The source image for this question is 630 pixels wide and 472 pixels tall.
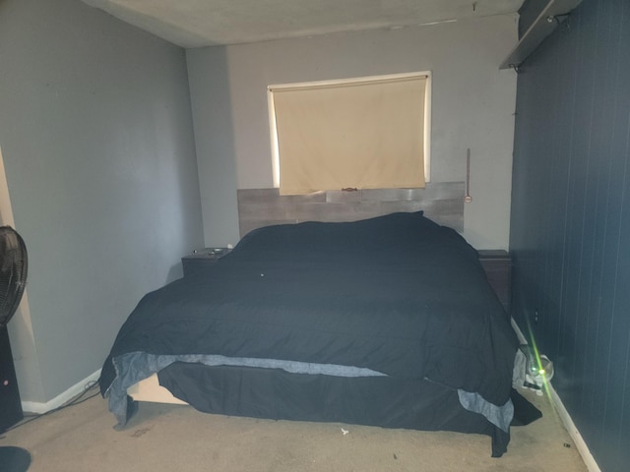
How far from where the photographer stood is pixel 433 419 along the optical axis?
1.90 metres

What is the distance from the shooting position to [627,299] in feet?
4.58

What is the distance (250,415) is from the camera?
2.10 m

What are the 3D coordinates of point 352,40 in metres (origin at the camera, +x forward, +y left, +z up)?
(3.44, -0.33, 1.69)

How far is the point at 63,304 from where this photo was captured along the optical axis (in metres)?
2.41

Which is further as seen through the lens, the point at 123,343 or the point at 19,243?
the point at 123,343

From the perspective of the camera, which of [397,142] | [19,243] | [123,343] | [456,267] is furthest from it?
[397,142]

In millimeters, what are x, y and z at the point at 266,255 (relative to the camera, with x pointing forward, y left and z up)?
(3098, 380, -150)

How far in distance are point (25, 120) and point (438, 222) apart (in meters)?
3.05

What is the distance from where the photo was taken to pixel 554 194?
7.21 feet

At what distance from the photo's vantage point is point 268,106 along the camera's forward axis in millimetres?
3725

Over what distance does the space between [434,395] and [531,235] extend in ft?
4.69

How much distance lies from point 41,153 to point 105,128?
1.83 feet

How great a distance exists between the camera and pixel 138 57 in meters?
3.10

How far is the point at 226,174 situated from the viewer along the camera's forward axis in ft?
12.9

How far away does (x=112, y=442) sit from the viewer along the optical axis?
80.7 inches

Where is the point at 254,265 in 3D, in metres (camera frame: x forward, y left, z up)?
(2.78, 0.42, -0.21)

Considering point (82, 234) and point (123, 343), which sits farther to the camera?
point (82, 234)

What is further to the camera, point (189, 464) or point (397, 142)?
point (397, 142)

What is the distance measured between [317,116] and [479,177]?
1526mm

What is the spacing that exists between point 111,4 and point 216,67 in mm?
1200

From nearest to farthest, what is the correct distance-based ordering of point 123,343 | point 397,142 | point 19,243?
point 19,243
point 123,343
point 397,142

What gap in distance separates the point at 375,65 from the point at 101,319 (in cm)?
294
